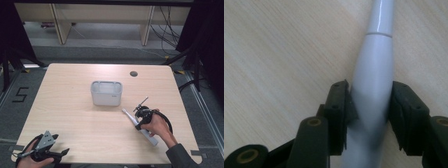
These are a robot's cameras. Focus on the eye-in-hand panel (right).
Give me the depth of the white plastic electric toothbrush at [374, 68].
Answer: The camera is 8.3 cm from the white plastic electric toothbrush at [374, 68].
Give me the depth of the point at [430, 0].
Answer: The camera is 10.6 cm from the point at [430, 0].
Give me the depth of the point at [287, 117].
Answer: The camera is 12.8 cm from the point at [287, 117].
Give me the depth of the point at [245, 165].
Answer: The camera is 5.6 cm from the point at [245, 165].
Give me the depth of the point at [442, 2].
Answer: The camera is 10.5 cm from the point at [442, 2].
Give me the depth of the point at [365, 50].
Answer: The camera is 8.6 cm from the point at [365, 50].
